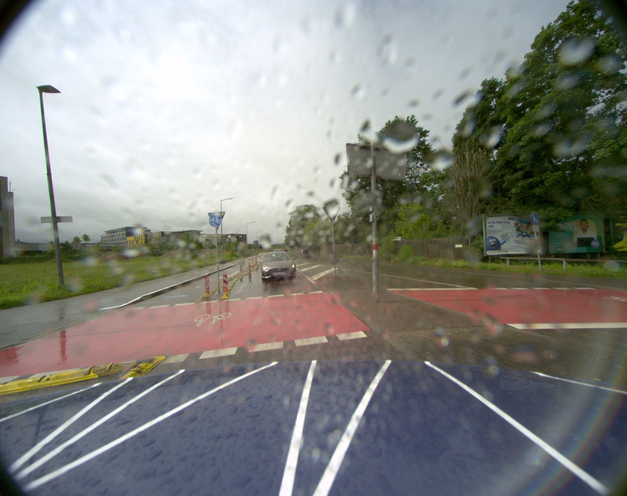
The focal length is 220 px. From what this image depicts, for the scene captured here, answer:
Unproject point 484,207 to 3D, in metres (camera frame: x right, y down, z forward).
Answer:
(10.95, -2.73, 14.18)

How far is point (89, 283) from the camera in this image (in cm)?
1172

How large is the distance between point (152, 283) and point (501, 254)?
21.2 metres

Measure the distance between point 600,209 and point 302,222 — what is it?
45797 millimetres

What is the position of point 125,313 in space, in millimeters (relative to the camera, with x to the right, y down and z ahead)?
(-5880, 1938, 6840)

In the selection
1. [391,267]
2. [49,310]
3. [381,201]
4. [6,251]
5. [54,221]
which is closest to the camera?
[49,310]

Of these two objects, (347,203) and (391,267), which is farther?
(347,203)

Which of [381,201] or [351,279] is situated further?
[381,201]

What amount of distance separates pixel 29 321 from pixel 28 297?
3.60m

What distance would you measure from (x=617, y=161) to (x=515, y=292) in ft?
26.5

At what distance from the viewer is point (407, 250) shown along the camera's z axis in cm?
2039

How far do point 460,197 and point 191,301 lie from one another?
59.5ft

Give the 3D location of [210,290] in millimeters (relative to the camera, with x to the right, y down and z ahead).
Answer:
(-3871, 1460, 8159)

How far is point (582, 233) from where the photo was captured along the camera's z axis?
14.5 m

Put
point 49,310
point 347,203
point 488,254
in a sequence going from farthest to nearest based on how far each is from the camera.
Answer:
point 347,203 > point 488,254 > point 49,310

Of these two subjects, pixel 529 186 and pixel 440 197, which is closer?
pixel 529 186

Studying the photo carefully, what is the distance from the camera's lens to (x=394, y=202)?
39509mm

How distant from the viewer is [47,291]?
880 cm

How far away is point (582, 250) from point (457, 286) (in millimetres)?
8134

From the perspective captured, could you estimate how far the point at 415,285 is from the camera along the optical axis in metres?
9.31

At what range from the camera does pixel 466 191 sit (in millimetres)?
15838

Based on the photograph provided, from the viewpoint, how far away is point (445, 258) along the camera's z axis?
16246 mm

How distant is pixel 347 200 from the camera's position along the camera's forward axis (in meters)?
39.4
